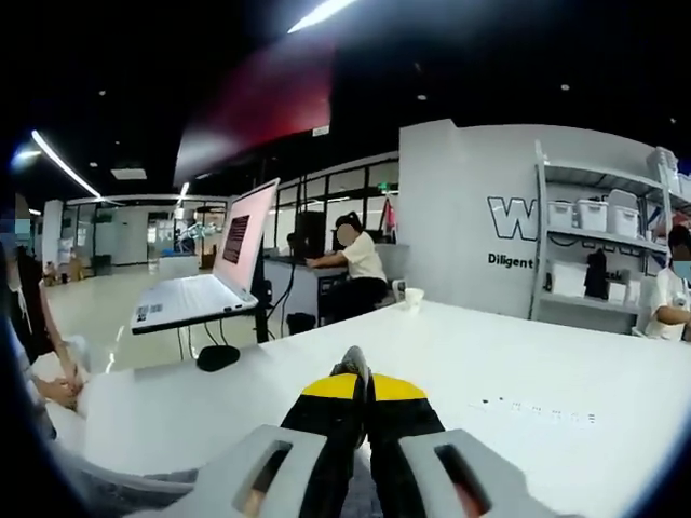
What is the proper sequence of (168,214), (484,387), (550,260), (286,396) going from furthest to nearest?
(168,214) → (550,260) → (484,387) → (286,396)

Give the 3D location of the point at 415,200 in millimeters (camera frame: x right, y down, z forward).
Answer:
(674, -830, 2596)

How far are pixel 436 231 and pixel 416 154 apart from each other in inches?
40.80

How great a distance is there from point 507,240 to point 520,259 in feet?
0.827

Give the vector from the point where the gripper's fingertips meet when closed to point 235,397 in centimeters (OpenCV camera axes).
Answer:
(-23.2, 17.5, 18.9)

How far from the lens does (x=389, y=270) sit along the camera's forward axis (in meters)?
2.661

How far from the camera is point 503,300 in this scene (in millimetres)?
2073

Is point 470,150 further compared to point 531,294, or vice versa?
point 470,150

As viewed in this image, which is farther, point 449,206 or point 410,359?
point 449,206

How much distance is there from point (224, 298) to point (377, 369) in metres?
0.426

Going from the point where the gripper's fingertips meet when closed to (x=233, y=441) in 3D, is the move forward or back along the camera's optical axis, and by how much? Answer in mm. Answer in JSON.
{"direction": "forward", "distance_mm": 86}

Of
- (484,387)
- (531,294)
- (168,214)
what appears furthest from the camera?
(168,214)

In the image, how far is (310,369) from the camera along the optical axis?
0.497 meters

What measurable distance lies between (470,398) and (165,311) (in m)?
0.695

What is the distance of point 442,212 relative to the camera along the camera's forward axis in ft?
8.014

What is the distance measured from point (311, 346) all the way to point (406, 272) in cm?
212.5

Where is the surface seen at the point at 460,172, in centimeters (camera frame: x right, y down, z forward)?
(117.4, -112.6, 228.3)

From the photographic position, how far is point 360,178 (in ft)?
13.103

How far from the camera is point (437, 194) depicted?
245.7 centimetres

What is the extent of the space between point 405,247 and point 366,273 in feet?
2.472

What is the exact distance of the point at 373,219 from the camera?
3797mm

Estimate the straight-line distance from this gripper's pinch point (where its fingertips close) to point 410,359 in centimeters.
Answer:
59.9

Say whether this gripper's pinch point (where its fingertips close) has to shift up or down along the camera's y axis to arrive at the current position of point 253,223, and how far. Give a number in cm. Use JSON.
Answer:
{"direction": "up", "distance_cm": 16.9}

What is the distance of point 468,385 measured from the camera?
19.99 inches

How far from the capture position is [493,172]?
205.4cm

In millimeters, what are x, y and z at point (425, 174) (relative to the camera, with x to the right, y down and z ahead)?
(814, -1157, 2522)

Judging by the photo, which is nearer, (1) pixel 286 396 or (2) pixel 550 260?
(1) pixel 286 396
